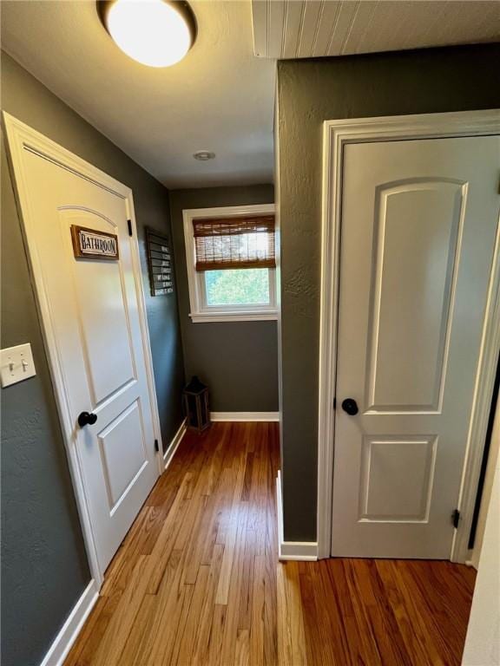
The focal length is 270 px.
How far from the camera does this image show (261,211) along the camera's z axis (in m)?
2.47

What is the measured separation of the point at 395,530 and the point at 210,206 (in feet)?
8.92

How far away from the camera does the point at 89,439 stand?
132 cm

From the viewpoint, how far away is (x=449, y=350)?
1.18 m

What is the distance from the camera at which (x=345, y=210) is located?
1083 mm

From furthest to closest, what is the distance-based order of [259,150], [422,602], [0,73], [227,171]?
[227,171] > [259,150] > [422,602] > [0,73]

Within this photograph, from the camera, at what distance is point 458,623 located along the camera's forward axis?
3.79 feet

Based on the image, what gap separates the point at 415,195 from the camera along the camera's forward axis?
1063 millimetres

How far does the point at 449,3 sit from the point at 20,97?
1478 millimetres

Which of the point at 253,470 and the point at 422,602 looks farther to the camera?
the point at 253,470

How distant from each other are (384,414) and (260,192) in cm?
213

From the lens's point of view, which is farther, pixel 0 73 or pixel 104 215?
pixel 104 215

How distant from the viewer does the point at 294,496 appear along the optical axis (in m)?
1.38

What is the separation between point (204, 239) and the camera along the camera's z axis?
257 centimetres

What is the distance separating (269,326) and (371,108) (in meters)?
1.83

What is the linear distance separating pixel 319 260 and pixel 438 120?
0.67 m

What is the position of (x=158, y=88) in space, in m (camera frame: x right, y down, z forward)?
(-0.40, -1.07, 1.17)

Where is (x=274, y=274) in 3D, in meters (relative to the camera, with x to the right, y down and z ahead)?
(0.24, -0.57, 2.58)

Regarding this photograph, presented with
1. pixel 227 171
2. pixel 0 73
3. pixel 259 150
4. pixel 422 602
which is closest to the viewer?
pixel 0 73

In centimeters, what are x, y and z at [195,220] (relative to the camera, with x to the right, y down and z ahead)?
(-52, -107, 255)

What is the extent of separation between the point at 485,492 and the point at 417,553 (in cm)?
48

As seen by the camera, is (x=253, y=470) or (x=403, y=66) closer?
(x=403, y=66)

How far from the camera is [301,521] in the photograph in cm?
140
